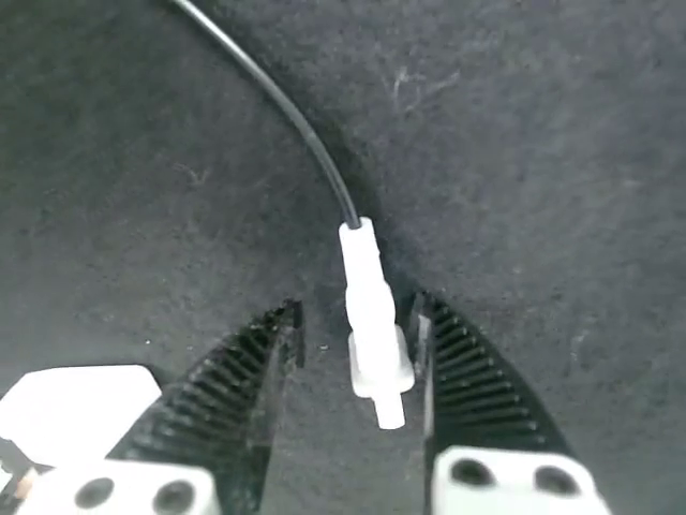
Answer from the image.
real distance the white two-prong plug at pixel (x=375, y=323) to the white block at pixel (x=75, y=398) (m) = 0.113
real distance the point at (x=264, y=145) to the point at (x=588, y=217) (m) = 0.072
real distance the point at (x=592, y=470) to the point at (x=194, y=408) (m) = 0.128
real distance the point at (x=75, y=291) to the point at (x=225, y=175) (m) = 0.061
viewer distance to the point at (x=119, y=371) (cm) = 15.4
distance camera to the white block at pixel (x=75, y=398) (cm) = 16.3
